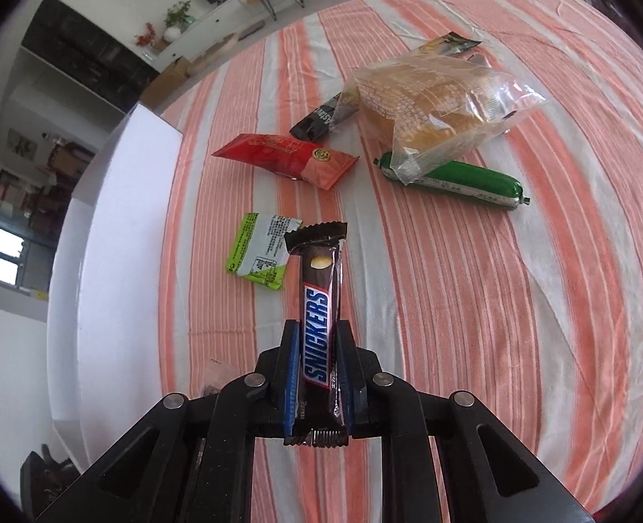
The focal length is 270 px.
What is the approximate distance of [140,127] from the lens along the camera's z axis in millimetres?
276

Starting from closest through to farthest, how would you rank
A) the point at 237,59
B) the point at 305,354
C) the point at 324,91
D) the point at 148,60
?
the point at 305,354 → the point at 324,91 → the point at 237,59 → the point at 148,60

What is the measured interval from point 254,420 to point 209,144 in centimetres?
33.4

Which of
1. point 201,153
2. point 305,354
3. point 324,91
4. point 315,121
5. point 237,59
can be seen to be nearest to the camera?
point 305,354

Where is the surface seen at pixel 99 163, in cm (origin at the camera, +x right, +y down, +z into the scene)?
(-38.0, -16.8, 31.4)

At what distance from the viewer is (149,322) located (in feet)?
0.807

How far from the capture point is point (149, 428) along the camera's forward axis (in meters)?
0.049

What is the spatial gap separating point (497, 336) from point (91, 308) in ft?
1.066

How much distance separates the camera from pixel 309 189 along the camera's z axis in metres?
0.207

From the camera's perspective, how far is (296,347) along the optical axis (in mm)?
95

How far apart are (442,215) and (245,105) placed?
28.2cm

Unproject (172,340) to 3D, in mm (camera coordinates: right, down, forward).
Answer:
(-152, 81, 233)

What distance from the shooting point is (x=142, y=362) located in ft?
0.720

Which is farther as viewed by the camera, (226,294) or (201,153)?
(201,153)

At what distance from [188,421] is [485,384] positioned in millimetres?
146

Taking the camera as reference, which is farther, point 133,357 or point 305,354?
point 133,357

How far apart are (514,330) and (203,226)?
280 mm

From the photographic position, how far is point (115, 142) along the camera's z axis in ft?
0.943

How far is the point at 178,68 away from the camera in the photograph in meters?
1.766

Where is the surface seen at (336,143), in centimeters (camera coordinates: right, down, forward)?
(1.3, -9.9, 20.8)

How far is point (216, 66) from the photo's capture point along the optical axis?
1683 mm

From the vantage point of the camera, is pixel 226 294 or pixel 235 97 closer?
pixel 226 294

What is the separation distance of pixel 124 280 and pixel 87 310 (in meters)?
0.059
